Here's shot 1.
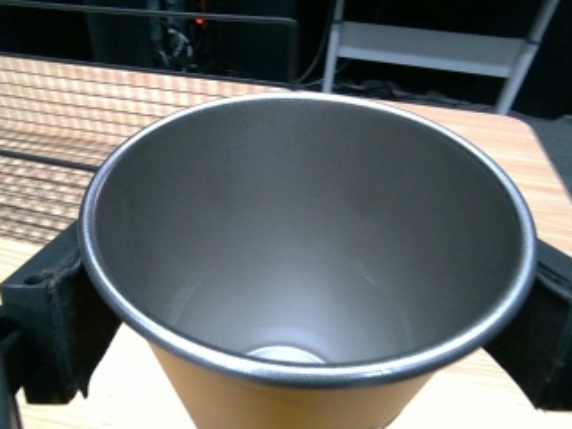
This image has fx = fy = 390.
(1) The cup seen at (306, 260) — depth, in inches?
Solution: 5 in.
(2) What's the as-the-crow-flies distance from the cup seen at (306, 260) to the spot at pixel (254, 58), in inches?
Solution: 70 in.
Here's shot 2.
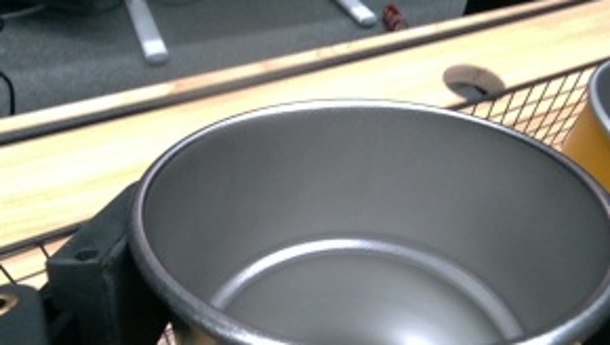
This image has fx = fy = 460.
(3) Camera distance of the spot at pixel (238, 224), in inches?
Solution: 4 in.
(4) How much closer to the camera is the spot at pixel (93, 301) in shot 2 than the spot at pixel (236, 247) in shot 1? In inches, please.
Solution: 2 in.
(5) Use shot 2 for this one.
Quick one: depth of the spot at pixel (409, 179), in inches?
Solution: 5 in.
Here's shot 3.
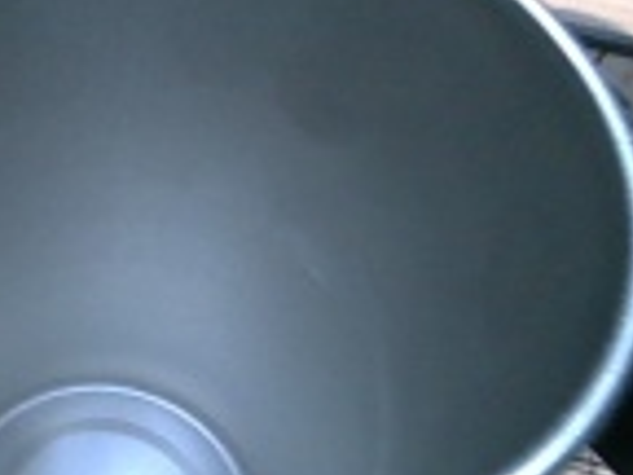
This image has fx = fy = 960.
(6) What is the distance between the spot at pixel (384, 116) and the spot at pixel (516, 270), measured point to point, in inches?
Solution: 1 in.
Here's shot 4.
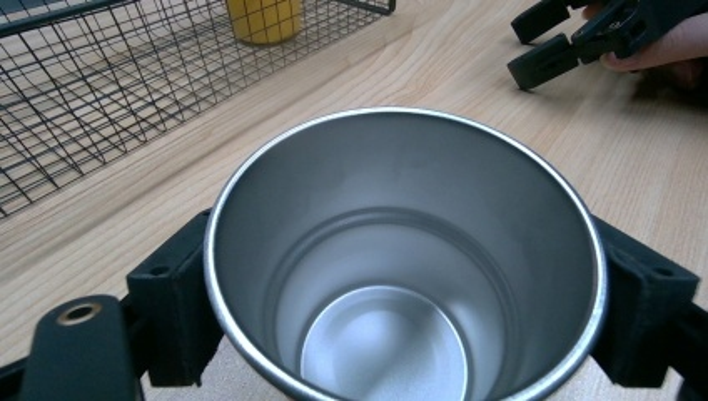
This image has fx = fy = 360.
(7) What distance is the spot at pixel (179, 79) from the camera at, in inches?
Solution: 11 in.
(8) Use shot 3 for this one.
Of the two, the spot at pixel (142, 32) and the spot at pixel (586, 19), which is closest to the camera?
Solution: The spot at pixel (142, 32).
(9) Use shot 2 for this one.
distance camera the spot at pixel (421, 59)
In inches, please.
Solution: 15 in.
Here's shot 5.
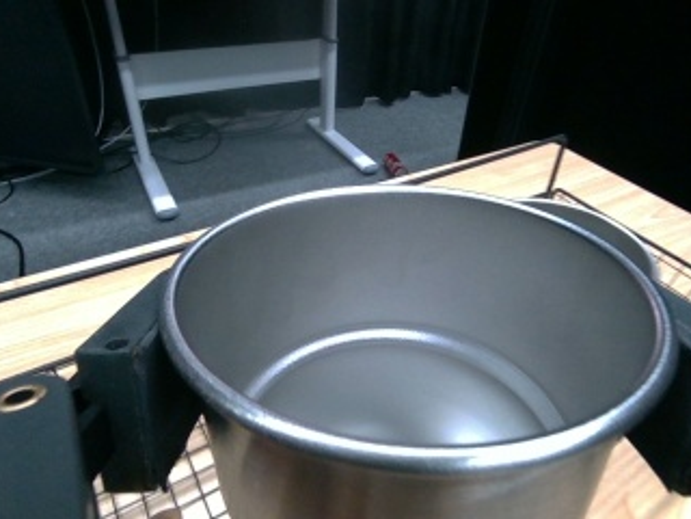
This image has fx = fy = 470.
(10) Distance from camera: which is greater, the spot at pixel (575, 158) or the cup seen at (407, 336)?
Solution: The spot at pixel (575, 158).
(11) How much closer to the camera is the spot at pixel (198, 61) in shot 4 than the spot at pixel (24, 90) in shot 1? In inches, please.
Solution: 6 in.
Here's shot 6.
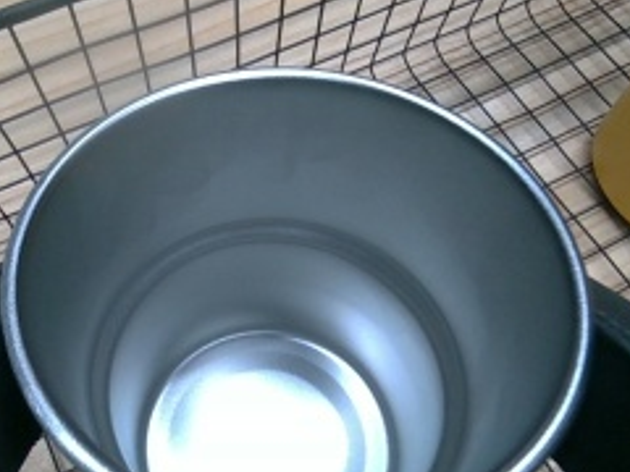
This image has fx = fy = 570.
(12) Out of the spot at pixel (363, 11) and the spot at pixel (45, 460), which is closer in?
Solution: The spot at pixel (45, 460).
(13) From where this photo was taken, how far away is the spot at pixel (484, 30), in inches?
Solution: 9 in.
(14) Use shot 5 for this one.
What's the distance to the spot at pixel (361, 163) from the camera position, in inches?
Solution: 69 in.
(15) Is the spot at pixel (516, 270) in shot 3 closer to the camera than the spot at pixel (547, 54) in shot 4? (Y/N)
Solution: Y.
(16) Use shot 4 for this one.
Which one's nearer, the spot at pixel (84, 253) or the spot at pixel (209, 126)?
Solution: The spot at pixel (84, 253).
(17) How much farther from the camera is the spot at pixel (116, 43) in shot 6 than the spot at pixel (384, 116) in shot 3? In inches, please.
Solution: 3 in.
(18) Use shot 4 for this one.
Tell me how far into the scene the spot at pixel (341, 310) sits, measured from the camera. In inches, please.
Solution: 4 in.
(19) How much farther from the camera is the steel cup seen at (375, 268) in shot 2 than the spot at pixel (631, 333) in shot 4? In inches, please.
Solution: 2 in.
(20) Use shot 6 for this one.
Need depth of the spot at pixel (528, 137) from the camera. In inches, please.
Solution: 8 in.
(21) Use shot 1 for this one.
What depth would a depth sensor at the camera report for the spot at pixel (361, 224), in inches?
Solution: 4 in.
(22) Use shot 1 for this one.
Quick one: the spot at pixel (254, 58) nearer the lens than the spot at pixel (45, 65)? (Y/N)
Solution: N.
